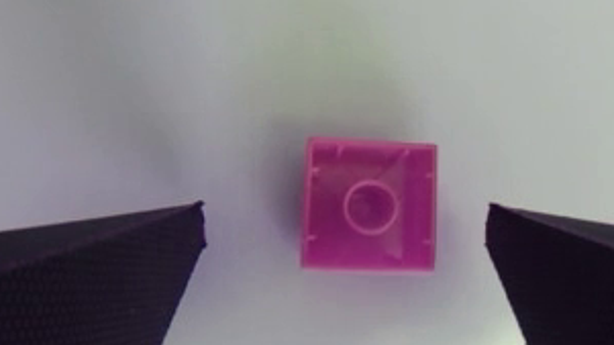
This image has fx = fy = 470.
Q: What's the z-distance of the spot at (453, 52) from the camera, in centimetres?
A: 13.5 cm
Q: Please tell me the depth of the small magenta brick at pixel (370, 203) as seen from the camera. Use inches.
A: 4.4 in
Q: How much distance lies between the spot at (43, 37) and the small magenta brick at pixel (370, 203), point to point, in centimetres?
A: 12.1 cm
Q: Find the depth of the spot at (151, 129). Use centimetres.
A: 13.4 cm
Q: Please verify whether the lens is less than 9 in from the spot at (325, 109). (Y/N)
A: Y
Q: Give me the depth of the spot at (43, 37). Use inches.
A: 5.4 in
